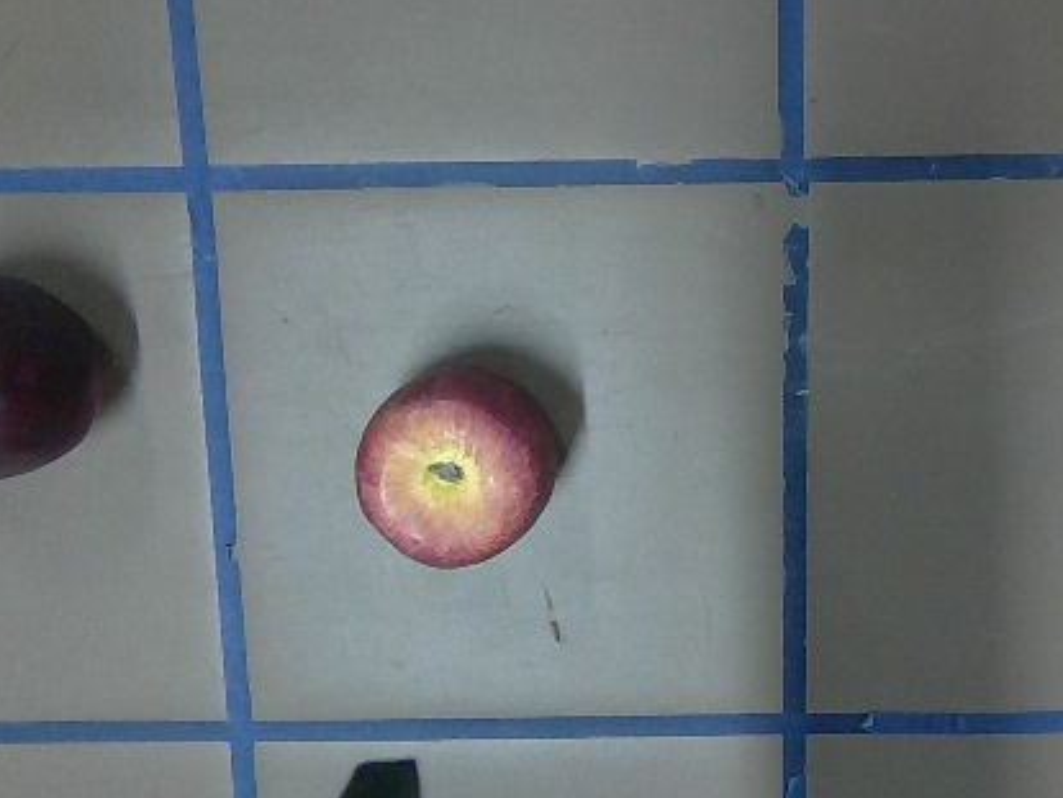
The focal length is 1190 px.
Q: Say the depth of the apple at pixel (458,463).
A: About 434 mm.
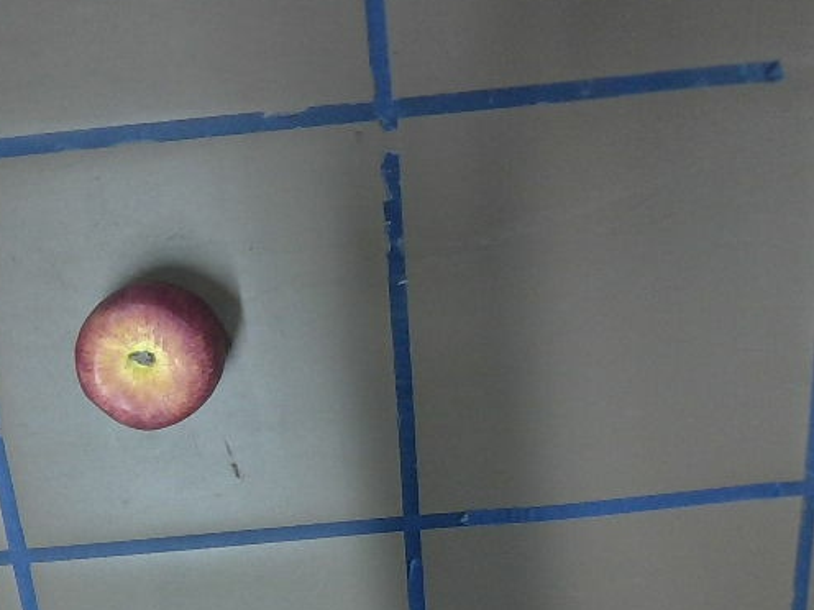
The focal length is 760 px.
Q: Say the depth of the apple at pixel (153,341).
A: About 368 mm.
